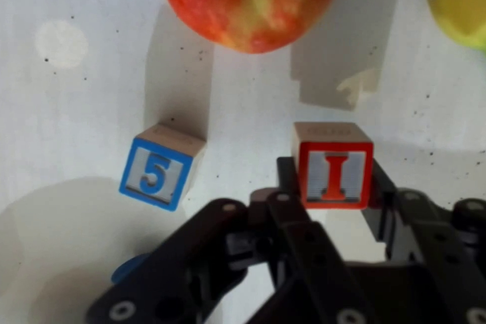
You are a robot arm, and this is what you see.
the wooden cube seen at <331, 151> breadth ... 1.2 in
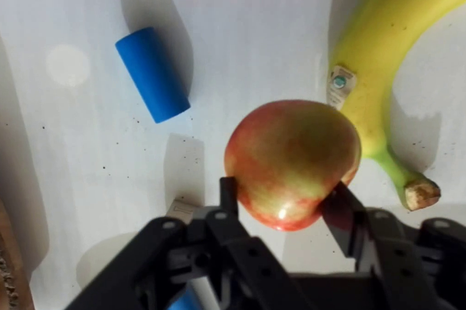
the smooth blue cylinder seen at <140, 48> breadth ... 1.1 in
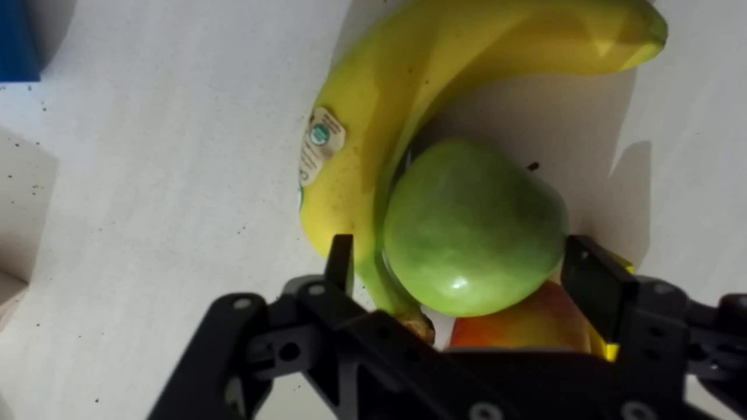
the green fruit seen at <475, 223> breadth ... 2.6 in
